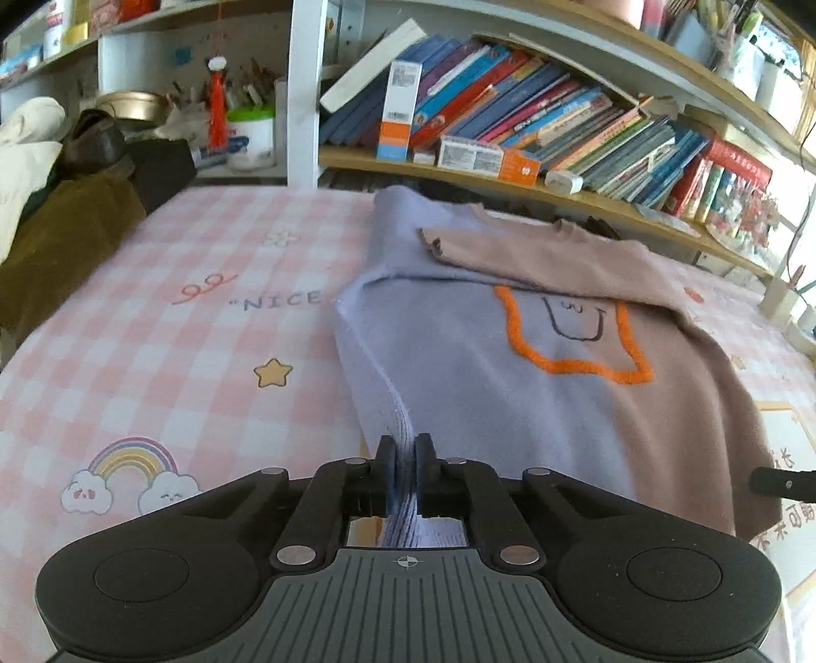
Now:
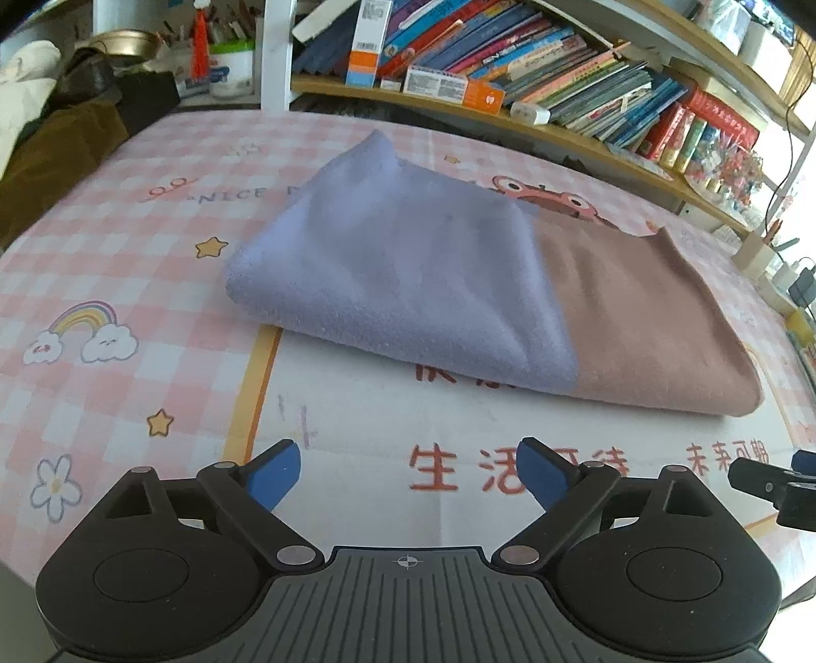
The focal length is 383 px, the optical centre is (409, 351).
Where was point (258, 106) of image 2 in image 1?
[282, 181]
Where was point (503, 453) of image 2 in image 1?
hidden
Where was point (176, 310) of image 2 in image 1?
[250, 457]
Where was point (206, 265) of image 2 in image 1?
[274, 398]
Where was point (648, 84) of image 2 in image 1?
[672, 140]
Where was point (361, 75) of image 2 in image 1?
[393, 148]
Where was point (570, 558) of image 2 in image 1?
on the gripper
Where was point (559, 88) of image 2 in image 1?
[588, 152]
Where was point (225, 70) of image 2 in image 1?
[244, 140]
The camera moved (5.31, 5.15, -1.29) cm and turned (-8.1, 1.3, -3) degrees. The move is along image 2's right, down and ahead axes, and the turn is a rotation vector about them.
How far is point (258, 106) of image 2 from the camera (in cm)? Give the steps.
In image 1: (282, 181)
Lens distortion: too large to triangulate
Depth by eye ≈ 49.0 cm
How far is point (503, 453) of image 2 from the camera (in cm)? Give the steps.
In image 1: hidden, so can't triangulate
Depth by eye ≈ 19.0 cm
